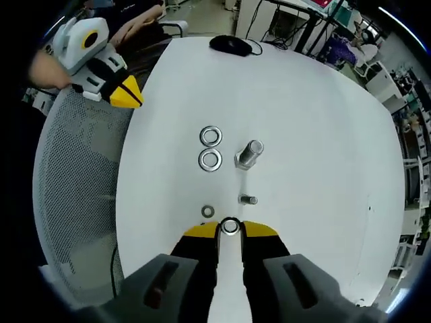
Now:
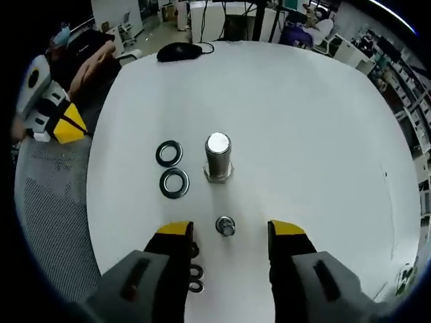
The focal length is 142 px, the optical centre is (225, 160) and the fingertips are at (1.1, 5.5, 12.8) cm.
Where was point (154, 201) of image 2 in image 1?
[191, 170]
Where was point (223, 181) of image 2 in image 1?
[246, 169]
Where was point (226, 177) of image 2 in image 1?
[249, 167]
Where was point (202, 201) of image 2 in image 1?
[227, 178]
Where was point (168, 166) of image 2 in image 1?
[208, 146]
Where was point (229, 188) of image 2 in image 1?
[248, 174]
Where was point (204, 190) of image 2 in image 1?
[231, 171]
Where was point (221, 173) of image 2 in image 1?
[247, 164]
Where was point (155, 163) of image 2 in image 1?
[198, 141]
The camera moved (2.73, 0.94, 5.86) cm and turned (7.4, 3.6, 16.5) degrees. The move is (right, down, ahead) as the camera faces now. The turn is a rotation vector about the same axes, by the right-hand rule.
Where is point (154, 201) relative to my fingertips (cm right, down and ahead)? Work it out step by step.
In image 1: (191, 170)
Lens distortion: too large to triangulate
Depth ≈ 14.6 cm
Right of the camera ≈ -8.2 cm
Down from the camera ≈ 4.8 cm
From the fingertips = (right, down, depth) − fingertips = (-8.2, 4.8, 14.6) − (1.1, 5.5, 12.8) = (-9.3, -0.7, 1.8) cm
Between the fingers? no
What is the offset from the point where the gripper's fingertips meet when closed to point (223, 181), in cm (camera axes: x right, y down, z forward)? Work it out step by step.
In image 1: (246, 169)
Lens distortion: small
Without the rotation = (246, 169) rotated by (-7.4, -3.6, -16.5) degrees = (242, 182)
Shift in x = 242 − 223 = 19 px
Pixels from centre = 242 − 225 = 17 px
Depth = (focal length × move right − pixels from centre × move ahead) / shift = (142 × 2.73 − 17 × 5.86) / 19 = (387.66 − 99.62) / 19 = 288.04 / 19 = 15.2 cm
Right of the camera = (x − centre x) × depth / focal length = (223 − 225) × 15.2 / 142 = -0.2 cm
Down from the camera = (y − centre y) × depth / focal length = (181 − 160) × 15.2 / 142 = 2.2 cm
From the fingertips = (right, down, depth) − fingertips = (-0.2, 2.2, 15.2) − (1.1, 5.5, 12.8) = (-1.3, -3.3, 2.4) cm
Between the fingers? no
